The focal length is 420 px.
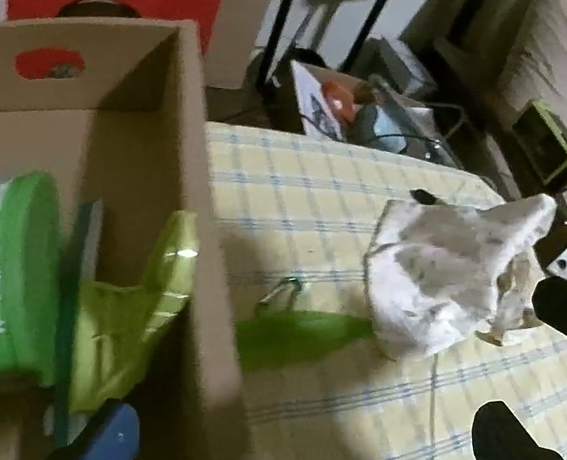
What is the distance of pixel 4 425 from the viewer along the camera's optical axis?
163mm

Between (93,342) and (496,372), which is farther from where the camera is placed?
(496,372)

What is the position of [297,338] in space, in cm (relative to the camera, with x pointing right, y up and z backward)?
(0.8, -6.8, -25.5)

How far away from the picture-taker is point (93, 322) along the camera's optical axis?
0.186 meters

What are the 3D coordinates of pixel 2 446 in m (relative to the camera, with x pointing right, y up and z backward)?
(-0.145, -0.102, -0.156)

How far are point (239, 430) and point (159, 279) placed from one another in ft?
0.212

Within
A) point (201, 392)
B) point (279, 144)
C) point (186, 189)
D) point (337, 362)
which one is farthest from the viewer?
point (279, 144)

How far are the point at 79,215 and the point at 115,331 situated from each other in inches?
4.80

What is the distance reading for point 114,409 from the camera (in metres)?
0.090

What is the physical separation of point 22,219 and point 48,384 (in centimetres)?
7.9

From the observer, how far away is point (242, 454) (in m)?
0.125

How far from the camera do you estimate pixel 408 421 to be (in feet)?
0.850

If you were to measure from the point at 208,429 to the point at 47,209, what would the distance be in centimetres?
12.6

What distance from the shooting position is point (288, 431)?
8.94 inches

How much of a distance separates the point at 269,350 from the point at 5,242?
165 millimetres

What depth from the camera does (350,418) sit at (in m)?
0.247

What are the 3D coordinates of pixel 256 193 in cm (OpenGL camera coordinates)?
(-2.2, 2.9, -33.6)

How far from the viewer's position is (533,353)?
0.336m

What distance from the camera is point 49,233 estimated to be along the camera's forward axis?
18.1cm

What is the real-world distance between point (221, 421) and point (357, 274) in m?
0.213

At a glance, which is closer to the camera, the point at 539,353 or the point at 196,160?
the point at 196,160

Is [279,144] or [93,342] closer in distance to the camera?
[93,342]

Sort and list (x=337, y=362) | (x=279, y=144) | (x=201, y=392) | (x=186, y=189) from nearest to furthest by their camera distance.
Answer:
(x=201, y=392) → (x=186, y=189) → (x=337, y=362) → (x=279, y=144)
